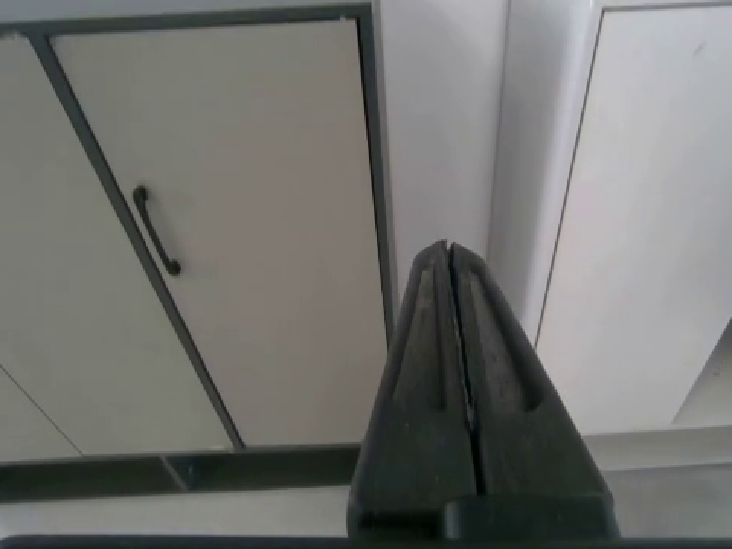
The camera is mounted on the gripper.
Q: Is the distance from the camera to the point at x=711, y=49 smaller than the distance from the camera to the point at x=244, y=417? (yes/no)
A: Yes
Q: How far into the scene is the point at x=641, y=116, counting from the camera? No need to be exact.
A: 41 centimeters
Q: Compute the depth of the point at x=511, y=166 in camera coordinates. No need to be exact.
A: 63 centimeters
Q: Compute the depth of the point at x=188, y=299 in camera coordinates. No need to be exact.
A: 57 centimeters
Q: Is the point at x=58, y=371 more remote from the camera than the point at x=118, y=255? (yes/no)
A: Yes
